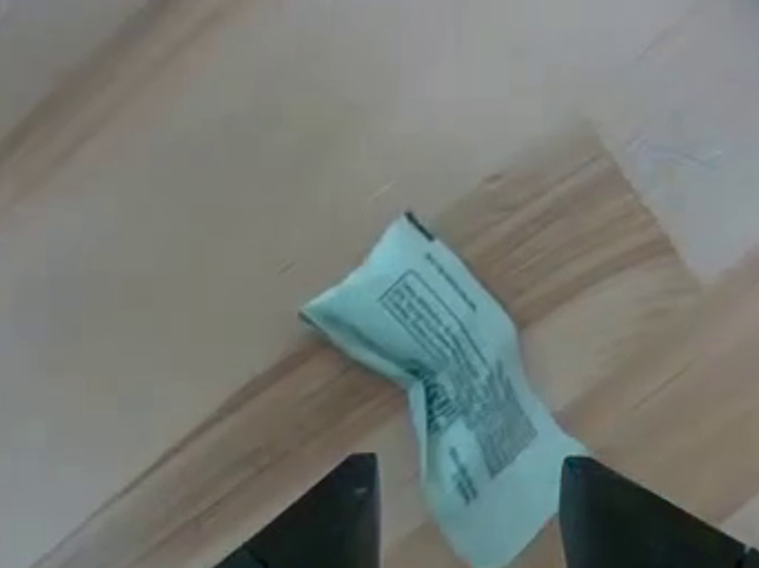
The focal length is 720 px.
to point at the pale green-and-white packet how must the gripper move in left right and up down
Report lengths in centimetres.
Left 0.2 cm, then up 0.7 cm.
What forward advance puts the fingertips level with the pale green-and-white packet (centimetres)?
About 2.1 cm.
